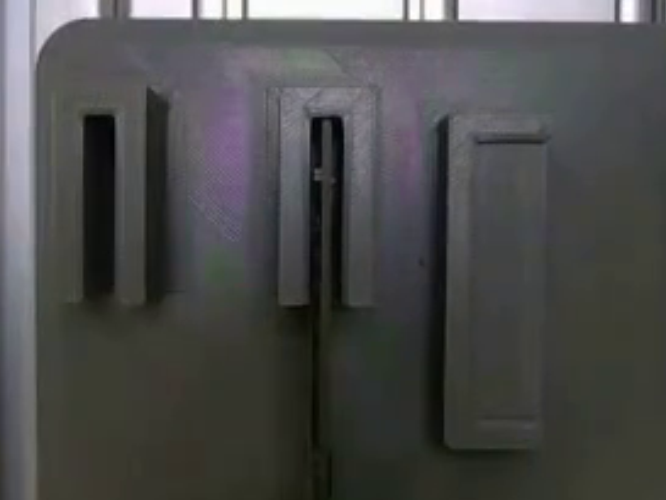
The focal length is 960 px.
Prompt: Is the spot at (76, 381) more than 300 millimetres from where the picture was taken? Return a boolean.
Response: False

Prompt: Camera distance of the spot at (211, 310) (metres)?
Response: Approximately 0.173 metres.

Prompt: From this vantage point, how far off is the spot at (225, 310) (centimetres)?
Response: Approximately 17.3 centimetres.

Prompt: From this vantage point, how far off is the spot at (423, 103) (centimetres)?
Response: Approximately 17.3 centimetres.

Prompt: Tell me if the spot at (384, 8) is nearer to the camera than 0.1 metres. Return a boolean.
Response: False

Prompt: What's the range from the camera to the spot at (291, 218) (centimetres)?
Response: Approximately 15.6 centimetres.

